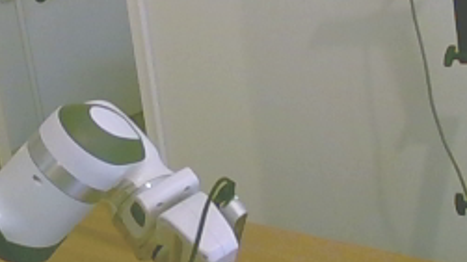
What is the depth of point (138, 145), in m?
0.74
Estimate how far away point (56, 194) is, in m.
0.70
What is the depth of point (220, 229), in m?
0.67
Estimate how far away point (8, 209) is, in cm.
71.1
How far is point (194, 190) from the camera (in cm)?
70.9
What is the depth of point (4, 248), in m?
0.72
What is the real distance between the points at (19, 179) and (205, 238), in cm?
19.2
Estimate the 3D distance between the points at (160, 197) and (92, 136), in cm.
8.8
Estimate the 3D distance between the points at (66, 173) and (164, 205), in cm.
9.8
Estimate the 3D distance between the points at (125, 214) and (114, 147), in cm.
8.8
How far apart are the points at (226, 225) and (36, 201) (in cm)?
18.5
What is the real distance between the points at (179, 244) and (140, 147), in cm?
10.5
